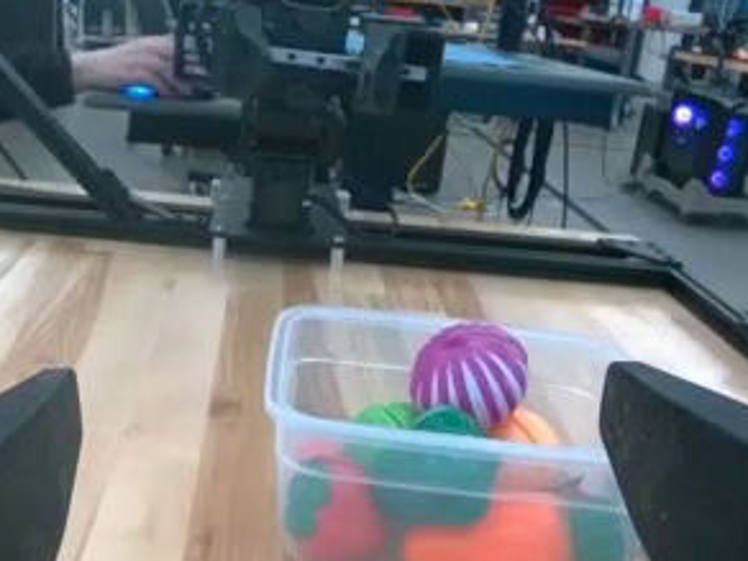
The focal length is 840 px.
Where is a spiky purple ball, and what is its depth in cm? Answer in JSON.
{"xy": [470, 375], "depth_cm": 37.1}
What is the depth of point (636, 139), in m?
4.969
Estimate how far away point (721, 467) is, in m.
0.082
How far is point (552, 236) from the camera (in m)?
0.848
